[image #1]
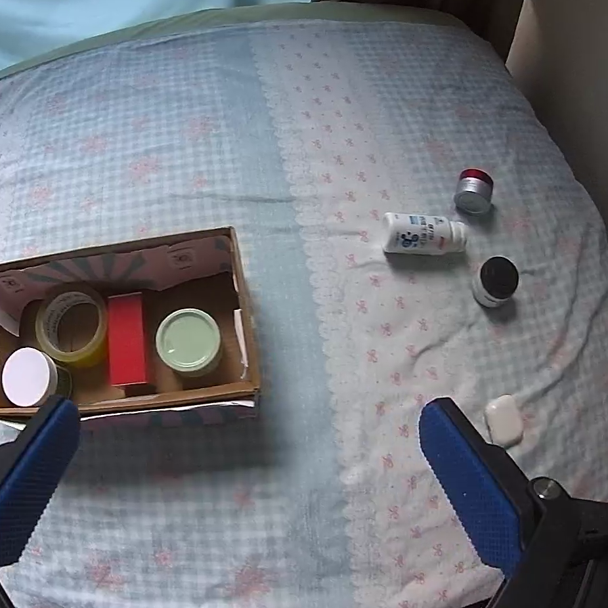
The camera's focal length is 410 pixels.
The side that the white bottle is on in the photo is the right.
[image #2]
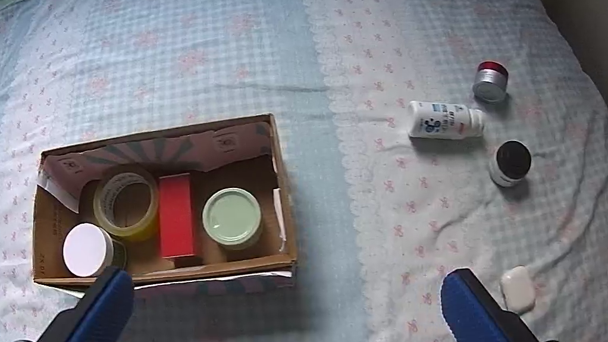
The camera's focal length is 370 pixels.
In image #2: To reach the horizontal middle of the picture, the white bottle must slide left.
